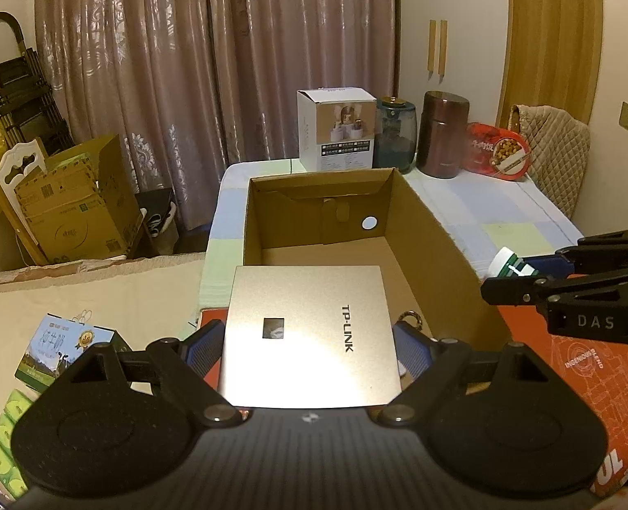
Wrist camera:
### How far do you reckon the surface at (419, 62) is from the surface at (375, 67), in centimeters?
~32.9 cm

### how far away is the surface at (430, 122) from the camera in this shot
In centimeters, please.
~60.8 cm

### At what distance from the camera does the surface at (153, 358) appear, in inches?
~3.2 in

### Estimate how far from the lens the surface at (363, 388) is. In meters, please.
~0.128 m

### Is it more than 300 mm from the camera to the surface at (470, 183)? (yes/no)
Yes

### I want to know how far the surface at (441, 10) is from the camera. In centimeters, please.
~77.5 cm

